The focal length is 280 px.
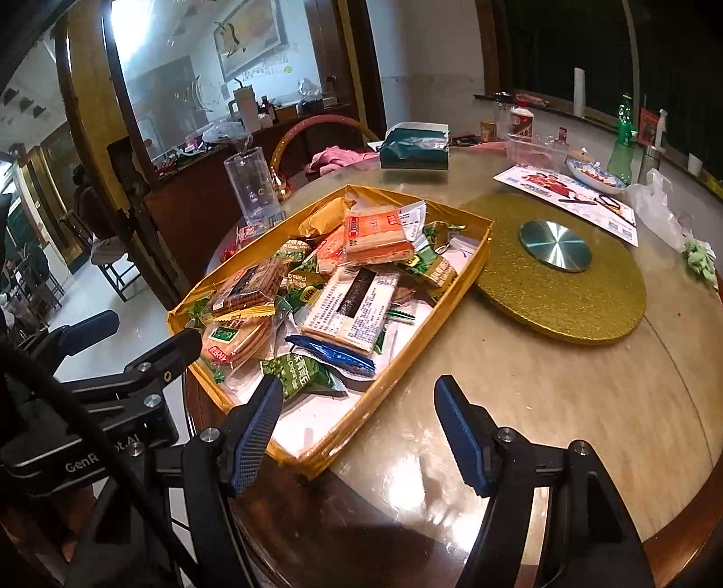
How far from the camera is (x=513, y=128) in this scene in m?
0.62

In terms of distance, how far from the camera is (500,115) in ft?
2.01

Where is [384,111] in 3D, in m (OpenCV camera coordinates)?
(0.174, -1.306, 1.532)

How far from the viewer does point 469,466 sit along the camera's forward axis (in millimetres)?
72

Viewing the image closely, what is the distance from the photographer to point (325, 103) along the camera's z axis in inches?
50.58

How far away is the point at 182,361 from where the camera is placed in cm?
11.3

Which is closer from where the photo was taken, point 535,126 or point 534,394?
point 534,394

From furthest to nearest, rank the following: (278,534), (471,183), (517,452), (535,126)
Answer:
(535,126) > (471,183) > (278,534) > (517,452)

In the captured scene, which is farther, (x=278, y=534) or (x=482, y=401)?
(x=482, y=401)

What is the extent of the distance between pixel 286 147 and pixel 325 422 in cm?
139.2

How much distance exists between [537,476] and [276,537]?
20.3 cm

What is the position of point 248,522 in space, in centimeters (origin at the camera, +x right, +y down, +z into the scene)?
(-9.1, 17.9, 16.6)

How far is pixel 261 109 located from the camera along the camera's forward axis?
1096 millimetres

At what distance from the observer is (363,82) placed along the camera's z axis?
4.523 ft

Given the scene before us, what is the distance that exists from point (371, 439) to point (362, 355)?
0.261ft

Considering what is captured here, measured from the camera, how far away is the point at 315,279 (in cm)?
25.1

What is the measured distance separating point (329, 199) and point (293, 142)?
113.2 cm

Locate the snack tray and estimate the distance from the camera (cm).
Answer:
(384, 385), 18.1 cm
